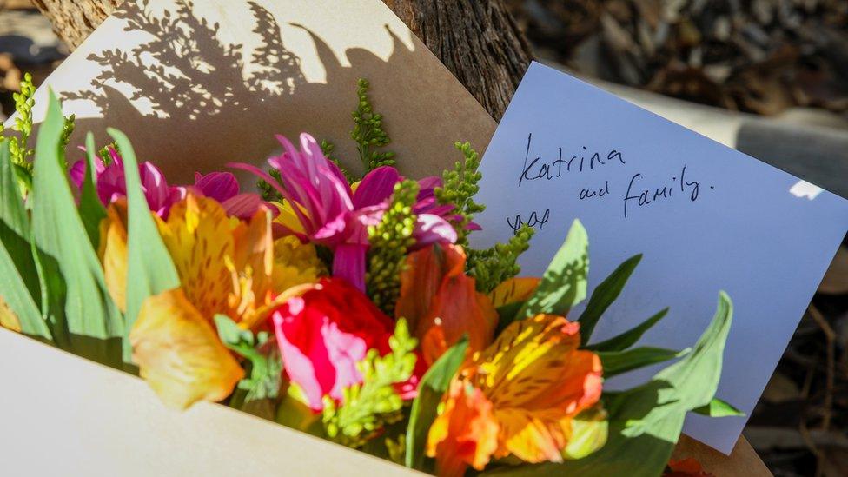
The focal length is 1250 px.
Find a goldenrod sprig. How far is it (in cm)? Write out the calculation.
Pixel: (391, 247)
Edges: (377, 306), (407, 181)
Span in pixels = √((407 − 377)² + (306 − 181)²) = 129 px
Actual span ≈ 5.0 cm
Depth = focal length × actual span ÷ span in pixels = 1250 × 5.0 ÷ 129 = 48.4 cm
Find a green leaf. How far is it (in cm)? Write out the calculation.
Pixel: (69, 254)
Edges: (51, 92), (98, 361)
Span in pixels = √((98 − 51)² + (361 − 92)²) = 273 px
Actual span ≈ 10.2 cm
Depth = focal length × actual span ÷ span in pixels = 1250 × 10.2 ÷ 273 = 46.7 cm
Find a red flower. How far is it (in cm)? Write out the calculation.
Pixel: (329, 337)
Edges: (303, 394), (355, 288)
Span in pixels = √((355 − 303)² + (394 − 288)²) = 118 px
Actual span ≈ 4.2 cm
Depth = focal length × actual span ÷ span in pixels = 1250 × 4.2 ÷ 118 = 44.5 cm
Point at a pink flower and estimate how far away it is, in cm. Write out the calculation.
Pixel: (341, 205)
Edges: (232, 165), (453, 241)
Span in pixels = √((453 − 232)² + (241 − 165)²) = 234 px
Actual span ≈ 9.5 cm
Depth = focal length × actual span ÷ span in pixels = 1250 × 9.5 ÷ 234 = 50.7 cm
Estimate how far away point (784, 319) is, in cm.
56.7
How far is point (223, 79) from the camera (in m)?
0.615
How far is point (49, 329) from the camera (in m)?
0.479
